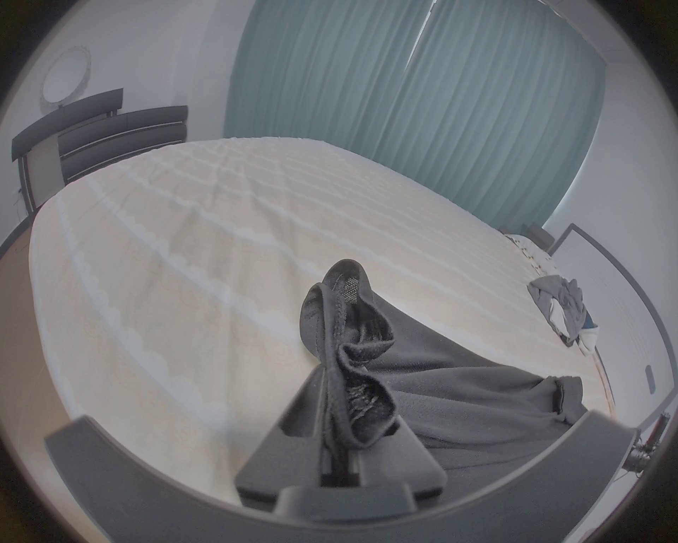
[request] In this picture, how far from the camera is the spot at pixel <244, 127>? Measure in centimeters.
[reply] 142.9 centimeters.
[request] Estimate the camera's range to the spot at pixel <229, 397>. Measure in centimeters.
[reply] 8.8 centimeters.
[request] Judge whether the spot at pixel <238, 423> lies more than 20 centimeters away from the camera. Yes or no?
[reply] No.
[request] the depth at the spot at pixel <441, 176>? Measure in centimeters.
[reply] 123.7 centimeters.
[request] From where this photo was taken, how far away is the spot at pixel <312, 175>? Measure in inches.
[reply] 16.4 inches.
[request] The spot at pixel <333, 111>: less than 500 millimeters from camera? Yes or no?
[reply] No.
